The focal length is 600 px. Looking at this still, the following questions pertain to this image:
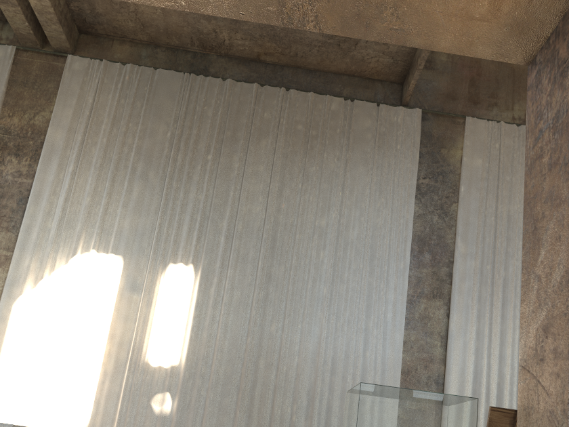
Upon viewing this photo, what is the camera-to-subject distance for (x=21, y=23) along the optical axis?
12.9 meters

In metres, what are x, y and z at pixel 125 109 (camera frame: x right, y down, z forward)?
(-3.30, -2.13, 12.95)

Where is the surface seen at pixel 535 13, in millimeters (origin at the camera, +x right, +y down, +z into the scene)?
(1547, -1219, 3836)

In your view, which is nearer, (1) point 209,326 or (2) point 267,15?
(2) point 267,15

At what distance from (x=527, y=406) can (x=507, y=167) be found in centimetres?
1048

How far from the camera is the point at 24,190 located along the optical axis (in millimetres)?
12348

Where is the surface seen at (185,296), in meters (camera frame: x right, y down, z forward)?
(-1.90, 1.60, 11.44)

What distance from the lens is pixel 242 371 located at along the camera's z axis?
11005 mm

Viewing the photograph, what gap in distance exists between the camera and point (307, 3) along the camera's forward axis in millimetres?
4050

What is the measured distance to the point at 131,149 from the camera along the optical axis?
12.7m

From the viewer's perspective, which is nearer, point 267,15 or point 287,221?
point 267,15

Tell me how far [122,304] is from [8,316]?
2.09 m

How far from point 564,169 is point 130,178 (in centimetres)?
1016

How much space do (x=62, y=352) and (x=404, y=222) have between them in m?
7.16

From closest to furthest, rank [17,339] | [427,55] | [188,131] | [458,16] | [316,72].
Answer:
[458,16]
[17,339]
[427,55]
[188,131]
[316,72]

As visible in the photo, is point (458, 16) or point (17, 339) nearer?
point (458, 16)

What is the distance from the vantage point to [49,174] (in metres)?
12.3

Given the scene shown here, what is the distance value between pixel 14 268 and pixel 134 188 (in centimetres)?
276

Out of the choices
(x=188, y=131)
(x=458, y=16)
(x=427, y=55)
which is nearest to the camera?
(x=458, y=16)

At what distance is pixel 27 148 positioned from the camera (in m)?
12.7

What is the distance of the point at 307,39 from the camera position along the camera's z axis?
12.9 metres

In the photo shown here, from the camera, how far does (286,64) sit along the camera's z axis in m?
13.7

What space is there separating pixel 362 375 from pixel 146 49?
8427 mm
